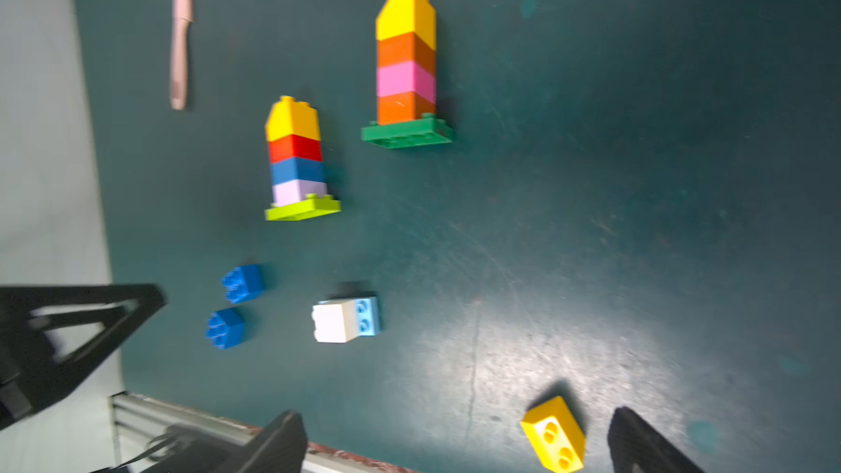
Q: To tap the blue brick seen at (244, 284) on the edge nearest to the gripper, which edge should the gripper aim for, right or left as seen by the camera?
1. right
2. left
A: 1.
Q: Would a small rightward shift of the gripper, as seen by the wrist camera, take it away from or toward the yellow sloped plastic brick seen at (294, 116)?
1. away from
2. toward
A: 1.
